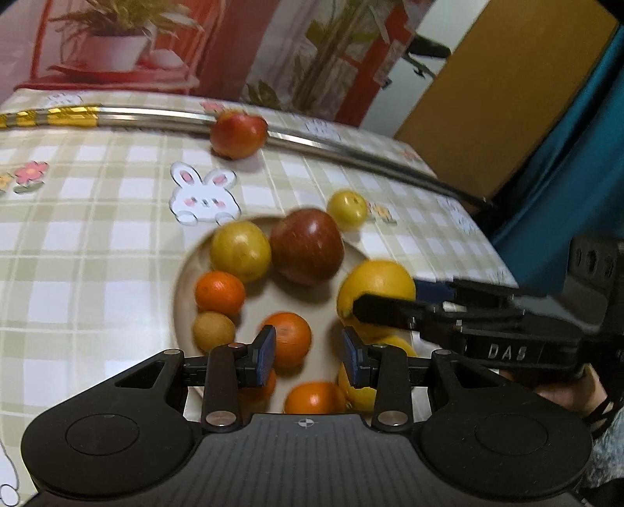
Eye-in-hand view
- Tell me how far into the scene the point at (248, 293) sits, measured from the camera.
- 22.7 centimetres
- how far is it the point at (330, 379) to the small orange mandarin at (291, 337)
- 6.2 centimetres
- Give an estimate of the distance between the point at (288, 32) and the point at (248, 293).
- 63.1 centimetres
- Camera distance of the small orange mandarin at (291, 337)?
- 17.6 centimetres
